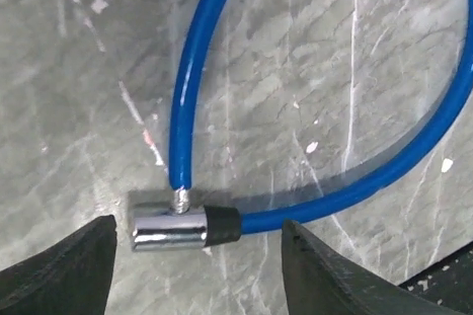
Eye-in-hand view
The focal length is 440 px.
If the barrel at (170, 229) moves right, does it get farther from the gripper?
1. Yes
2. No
2
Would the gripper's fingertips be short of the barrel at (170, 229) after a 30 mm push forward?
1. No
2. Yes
2
